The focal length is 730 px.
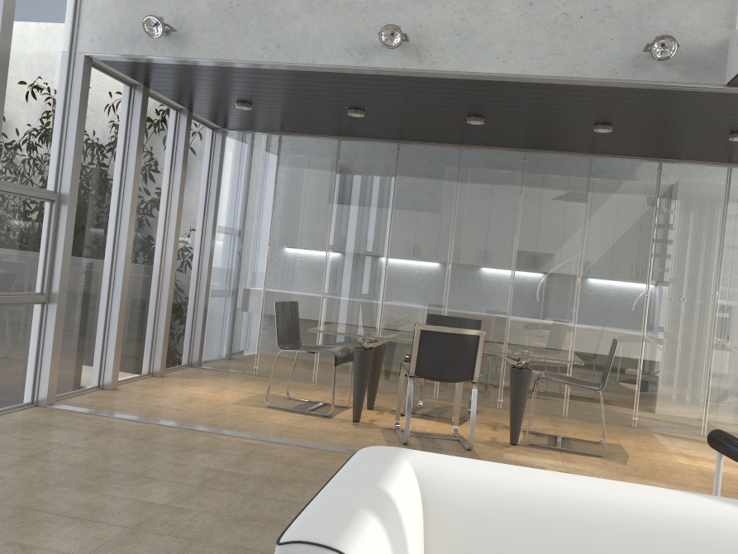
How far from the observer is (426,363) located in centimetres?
557

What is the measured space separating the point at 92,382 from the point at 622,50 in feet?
16.3

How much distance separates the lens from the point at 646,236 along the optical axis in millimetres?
7347

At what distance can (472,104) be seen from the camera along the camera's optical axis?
5876mm

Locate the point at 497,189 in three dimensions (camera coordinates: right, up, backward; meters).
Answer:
(1.35, 0.91, -7.64)

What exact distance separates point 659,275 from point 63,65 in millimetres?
5741

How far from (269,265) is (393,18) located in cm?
367

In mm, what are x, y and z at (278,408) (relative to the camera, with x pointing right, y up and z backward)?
(-786, -1149, -6413)

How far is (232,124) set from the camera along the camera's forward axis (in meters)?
7.87

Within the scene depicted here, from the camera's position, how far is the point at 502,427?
6.62 metres

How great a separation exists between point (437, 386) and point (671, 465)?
2.59 m

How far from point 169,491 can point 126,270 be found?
3.03 m

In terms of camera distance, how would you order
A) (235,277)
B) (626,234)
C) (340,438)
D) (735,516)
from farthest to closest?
(235,277) → (626,234) → (340,438) → (735,516)

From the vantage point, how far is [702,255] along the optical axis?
728cm

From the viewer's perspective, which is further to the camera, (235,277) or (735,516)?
(235,277)

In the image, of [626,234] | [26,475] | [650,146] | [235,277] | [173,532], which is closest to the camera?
[173,532]

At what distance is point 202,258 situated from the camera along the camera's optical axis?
8.24m

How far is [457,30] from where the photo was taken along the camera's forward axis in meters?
5.00

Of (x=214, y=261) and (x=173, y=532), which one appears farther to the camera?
(x=214, y=261)

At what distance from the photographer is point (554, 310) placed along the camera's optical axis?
7.54 meters

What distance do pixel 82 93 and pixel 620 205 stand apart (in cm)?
513

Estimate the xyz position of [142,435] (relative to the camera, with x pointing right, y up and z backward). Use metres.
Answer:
(-1.55, -1.08, -5.03)

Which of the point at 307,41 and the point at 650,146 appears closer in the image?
the point at 307,41
